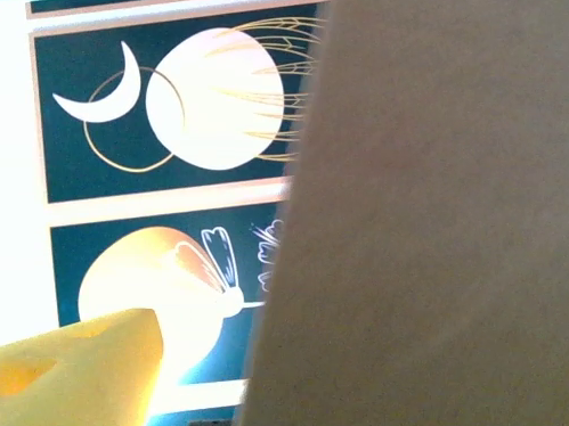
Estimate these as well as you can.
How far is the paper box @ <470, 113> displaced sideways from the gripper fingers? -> Right 16 mm.
